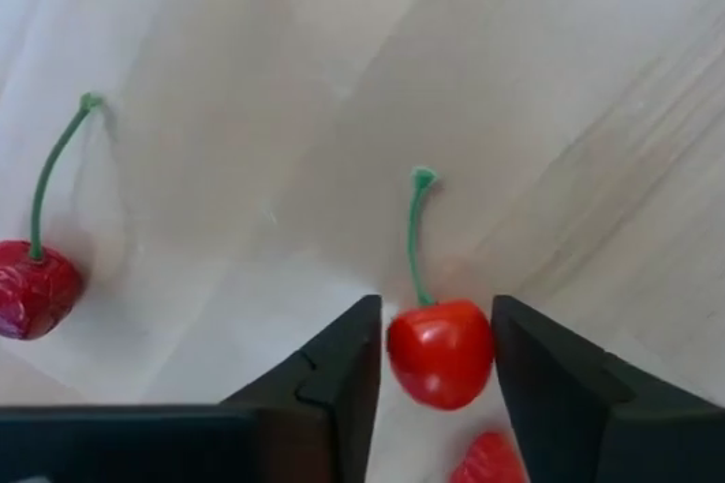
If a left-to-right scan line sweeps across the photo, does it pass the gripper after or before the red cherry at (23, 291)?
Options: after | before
after
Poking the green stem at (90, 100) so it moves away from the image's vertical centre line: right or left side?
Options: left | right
right
